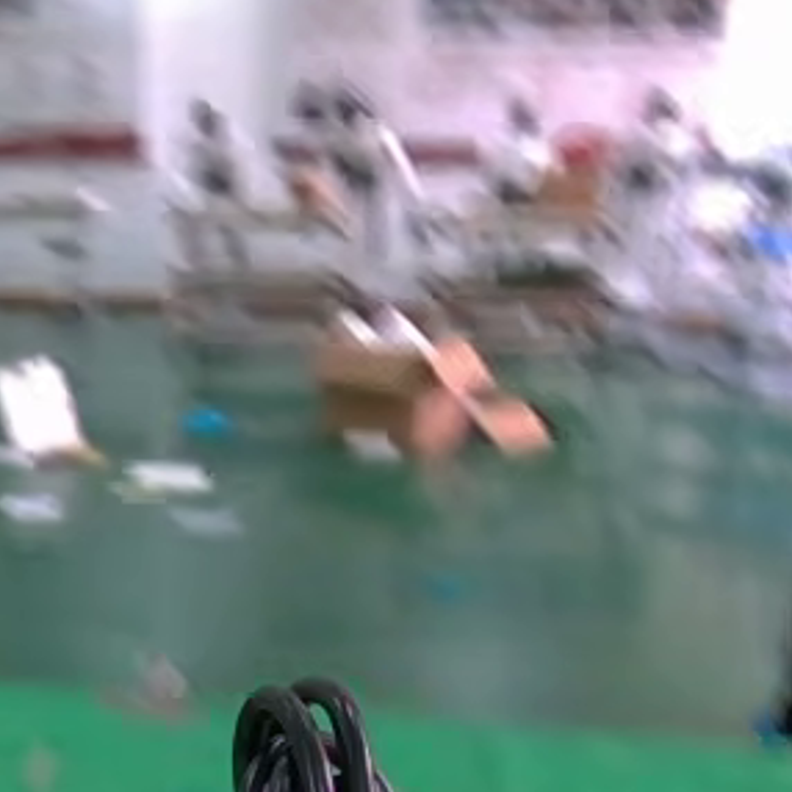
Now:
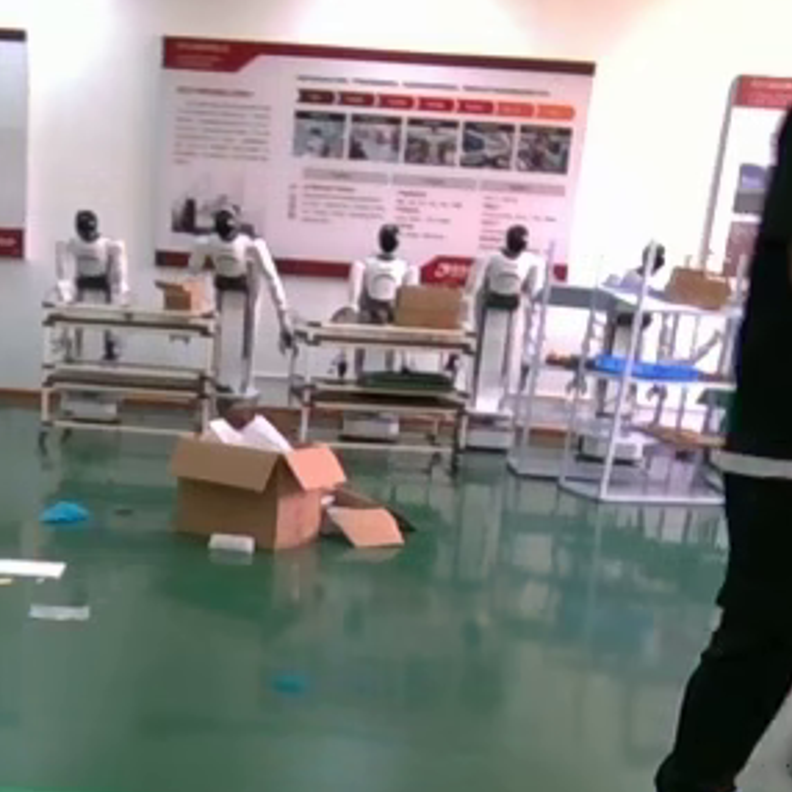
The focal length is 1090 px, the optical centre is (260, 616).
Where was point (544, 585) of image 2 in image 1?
[692, 481]
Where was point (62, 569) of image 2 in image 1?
[203, 476]
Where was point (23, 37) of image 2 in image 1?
out of view
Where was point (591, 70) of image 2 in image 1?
out of view
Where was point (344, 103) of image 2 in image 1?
out of view
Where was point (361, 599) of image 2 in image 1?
[505, 500]
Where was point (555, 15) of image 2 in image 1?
out of view
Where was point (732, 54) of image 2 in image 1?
out of view
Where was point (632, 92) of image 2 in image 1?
out of view
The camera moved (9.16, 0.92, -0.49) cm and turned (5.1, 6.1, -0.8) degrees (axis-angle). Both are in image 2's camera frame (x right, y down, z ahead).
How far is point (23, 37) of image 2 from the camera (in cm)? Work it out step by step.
Same point in image 1: out of view, so can't triangulate
Depth by eye: about 711.4 cm
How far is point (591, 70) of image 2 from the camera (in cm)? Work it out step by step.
Same point in image 1: out of view, so can't triangulate
Depth by eye: about 712.9 cm
